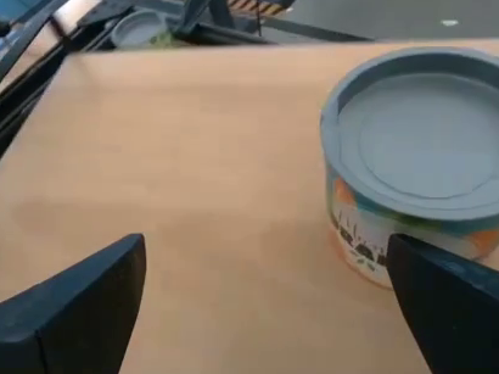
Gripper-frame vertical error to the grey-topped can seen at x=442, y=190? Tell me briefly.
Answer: Offset is 1.6cm up.
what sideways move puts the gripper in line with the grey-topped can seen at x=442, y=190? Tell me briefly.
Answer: Approximately 4.4cm right.
